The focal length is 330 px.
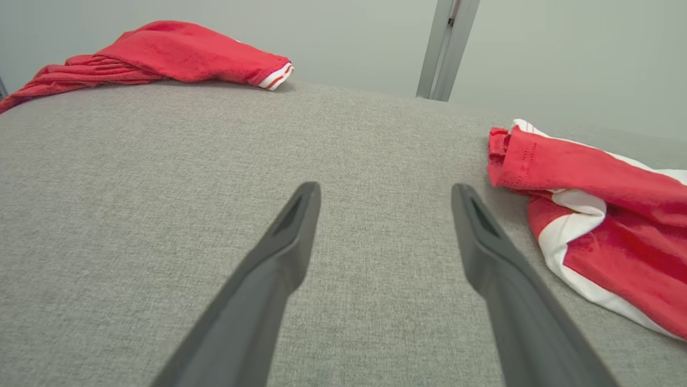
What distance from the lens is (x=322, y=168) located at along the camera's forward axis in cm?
27.5

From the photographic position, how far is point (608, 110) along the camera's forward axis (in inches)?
28.36

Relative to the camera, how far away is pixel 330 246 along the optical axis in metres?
0.217

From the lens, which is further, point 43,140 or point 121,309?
point 43,140

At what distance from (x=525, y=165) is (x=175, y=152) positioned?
0.889 ft

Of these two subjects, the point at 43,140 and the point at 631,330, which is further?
the point at 43,140

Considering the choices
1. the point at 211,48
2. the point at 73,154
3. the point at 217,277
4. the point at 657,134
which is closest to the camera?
the point at 217,277

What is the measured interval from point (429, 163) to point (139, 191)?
0.230m

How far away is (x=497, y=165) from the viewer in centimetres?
25.4

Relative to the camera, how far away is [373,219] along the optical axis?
0.777 feet

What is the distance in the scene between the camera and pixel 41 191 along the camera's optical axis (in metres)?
0.238

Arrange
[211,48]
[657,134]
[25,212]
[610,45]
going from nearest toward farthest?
[25,212] < [211,48] < [610,45] < [657,134]

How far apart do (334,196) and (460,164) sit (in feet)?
0.418

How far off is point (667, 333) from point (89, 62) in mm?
567

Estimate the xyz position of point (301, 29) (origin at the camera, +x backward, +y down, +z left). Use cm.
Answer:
(-67.2, -34.2, 8.7)

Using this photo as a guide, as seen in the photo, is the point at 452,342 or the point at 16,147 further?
the point at 16,147

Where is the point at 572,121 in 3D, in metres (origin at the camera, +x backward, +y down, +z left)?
(-0.744, -0.178, -0.564)

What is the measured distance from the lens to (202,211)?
232mm

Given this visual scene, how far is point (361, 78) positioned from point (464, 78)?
23.1cm

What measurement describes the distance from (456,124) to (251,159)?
0.234 metres

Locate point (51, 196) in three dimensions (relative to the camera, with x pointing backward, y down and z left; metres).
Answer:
(-0.235, 0.002, 0.198)

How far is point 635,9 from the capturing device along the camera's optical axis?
57.8 cm

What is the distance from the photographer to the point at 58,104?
339 millimetres
